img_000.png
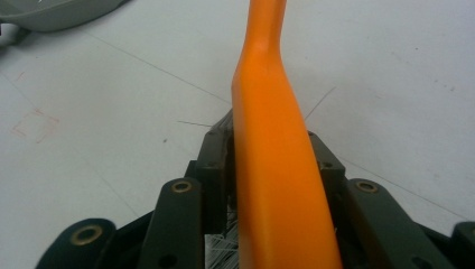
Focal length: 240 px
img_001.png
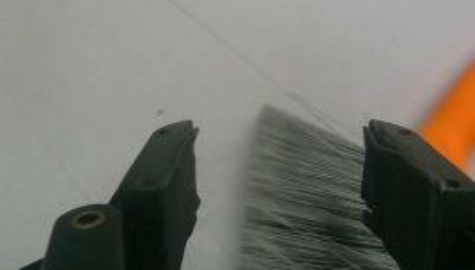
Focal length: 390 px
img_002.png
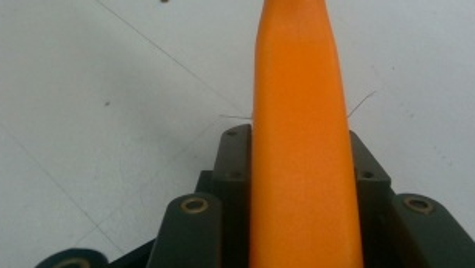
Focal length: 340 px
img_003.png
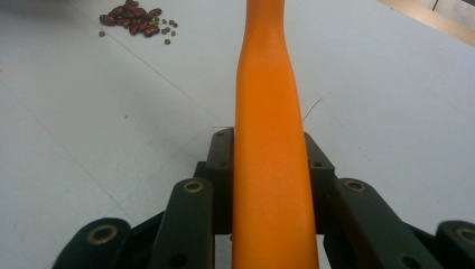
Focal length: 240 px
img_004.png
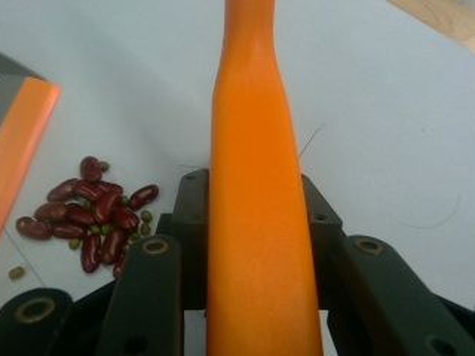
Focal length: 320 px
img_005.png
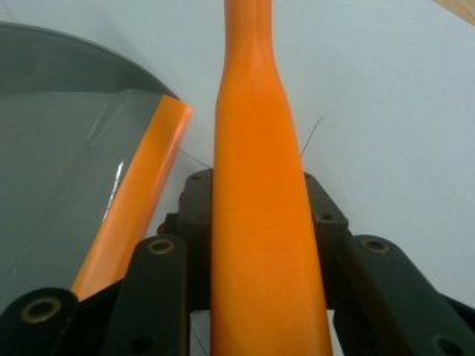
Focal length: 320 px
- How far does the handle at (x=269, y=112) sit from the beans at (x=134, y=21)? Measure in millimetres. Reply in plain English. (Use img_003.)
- Best guess: 213mm.
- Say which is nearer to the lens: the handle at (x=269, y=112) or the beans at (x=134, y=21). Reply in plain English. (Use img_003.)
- The handle sits closer.
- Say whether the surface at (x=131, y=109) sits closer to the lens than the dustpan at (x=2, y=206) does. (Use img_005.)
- No.
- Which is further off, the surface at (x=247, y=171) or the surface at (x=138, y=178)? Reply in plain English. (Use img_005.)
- I'd go with the surface at (x=138, y=178).
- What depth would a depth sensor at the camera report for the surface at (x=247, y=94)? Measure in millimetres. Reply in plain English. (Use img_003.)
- The depth is 89mm.
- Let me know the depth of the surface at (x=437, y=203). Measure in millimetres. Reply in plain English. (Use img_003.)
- Its depth is about 182mm.
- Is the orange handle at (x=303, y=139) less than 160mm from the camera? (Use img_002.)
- Yes.
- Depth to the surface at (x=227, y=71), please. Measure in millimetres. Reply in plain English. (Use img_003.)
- 224mm from the camera.
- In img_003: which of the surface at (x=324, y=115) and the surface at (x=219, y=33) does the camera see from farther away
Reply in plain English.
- The surface at (x=219, y=33) lies farther out.
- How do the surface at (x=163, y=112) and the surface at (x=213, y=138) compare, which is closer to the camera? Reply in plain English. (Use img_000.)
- The nearer one is the surface at (x=213, y=138).
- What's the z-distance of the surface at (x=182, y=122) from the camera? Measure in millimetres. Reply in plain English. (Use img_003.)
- About 190mm from the camera.
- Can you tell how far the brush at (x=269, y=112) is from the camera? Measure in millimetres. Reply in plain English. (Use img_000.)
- Roughly 85mm from the viewpoint.
